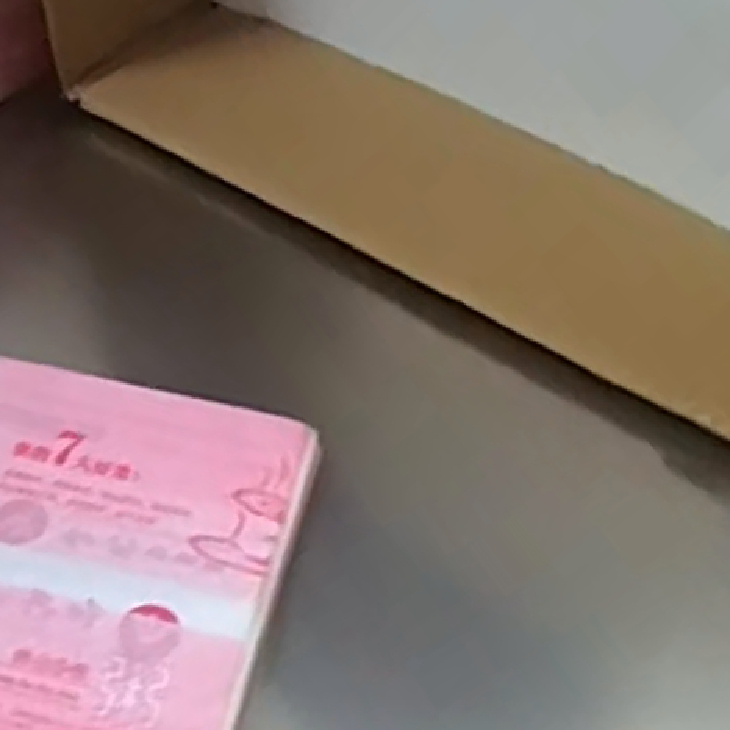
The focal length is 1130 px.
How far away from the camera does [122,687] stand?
345mm

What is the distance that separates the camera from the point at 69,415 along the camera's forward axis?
1.342 ft

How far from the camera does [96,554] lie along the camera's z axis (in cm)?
37.5

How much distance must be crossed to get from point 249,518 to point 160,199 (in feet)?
0.68

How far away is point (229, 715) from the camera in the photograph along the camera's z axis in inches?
13.43

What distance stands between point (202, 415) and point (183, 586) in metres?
0.07

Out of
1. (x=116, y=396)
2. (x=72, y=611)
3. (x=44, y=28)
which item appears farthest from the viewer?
(x=44, y=28)

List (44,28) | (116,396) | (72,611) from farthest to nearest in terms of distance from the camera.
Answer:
(44,28) → (116,396) → (72,611)

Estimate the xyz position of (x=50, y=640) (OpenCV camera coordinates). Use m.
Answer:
(-0.101, 0.088, 0.350)

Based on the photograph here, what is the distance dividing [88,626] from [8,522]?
0.05m

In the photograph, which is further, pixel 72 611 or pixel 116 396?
pixel 116 396

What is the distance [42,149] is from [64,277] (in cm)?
6.9

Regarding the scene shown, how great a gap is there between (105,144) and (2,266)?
88 mm

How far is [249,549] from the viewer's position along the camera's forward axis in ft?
1.26

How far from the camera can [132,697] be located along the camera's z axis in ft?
1.13

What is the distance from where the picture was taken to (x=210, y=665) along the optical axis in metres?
0.35

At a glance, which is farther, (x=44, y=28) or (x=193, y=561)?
(x=44, y=28)

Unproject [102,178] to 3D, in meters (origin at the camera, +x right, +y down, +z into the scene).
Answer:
(-0.127, -0.089, 0.538)

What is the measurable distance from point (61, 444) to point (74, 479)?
16mm

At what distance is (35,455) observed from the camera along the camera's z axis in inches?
15.72

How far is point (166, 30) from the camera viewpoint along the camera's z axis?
1.823ft

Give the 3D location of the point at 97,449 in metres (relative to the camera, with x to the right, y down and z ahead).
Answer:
(-0.098, 0.031, 0.403)
